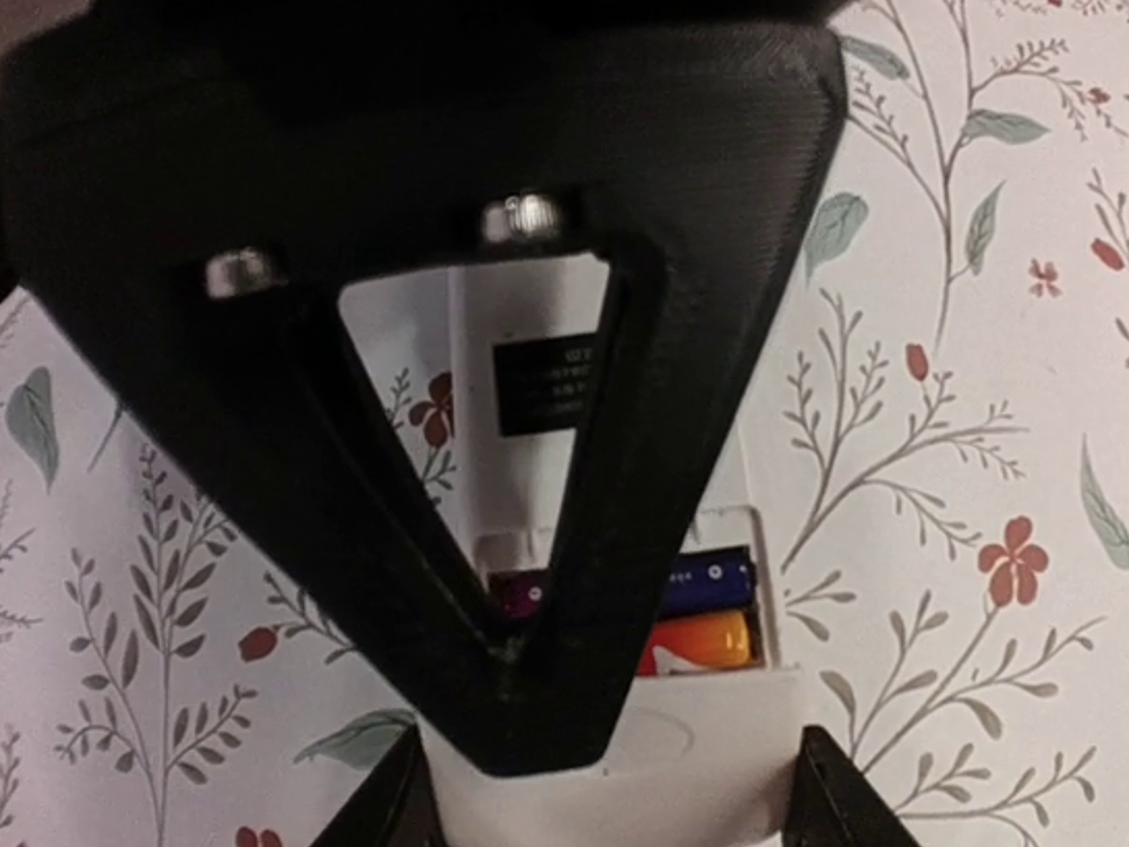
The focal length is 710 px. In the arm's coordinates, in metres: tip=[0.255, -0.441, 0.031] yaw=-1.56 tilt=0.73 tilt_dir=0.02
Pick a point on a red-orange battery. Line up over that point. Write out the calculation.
Red-orange battery: pixel (713, 640)
Where the gripper would land: (615, 767)
Error right in the picture ≈ 0.015 m
Error up in the picture ≈ 0.018 m
Picture right, in the arm's axes = (cos(yaw), sin(yaw)) = (cos(-1.56), sin(-1.56)) = (0.011, -1.000)
Picture up, in the arm's axes = (-sin(yaw), cos(yaw)) = (1.000, 0.011)
Move = error right · picture right + error up · picture up = 0.015 · (0.011, -1.000) + 0.018 · (1.000, 0.011) = (0.018, -0.015) m
Goal = tip + move = (0.255, -0.441) + (0.018, -0.015) = (0.273, -0.456) m
Distance to move = √(0.018² + (-0.015)²) = 0.023 m
Lined up already (within 0.02 m)? 0.023 ≥ 0.02, so no
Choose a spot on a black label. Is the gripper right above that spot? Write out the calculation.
Black label: pixel (543, 375)
Where the gripper would land: (615, 767)
Error right in the picture ≈ -0.013 m
Error up in the picture ≈ 0.063 m
Picture right, in the arm's axes = (cos(yaw), sin(yaw)) = (cos(-1.56), sin(-1.56)) = (0.011, -1.000)
Picture up, in the arm's axes = (-sin(yaw), cos(yaw)) = (1.000, 0.011)
Move = error right · picture right + error up · picture up = -0.013 · (0.011, -1.000) + 0.063 · (1.000, 0.011) = (0.063, 0.014) m
Goal = tip + move = (0.255, -0.441) + (0.063, 0.014) = (0.318, -0.427) m
Distance to move = √(0.063² + 0.014²) = 0.065 m
Lined up (within 0.02 m)? 0.065 ≥ 0.02, so no
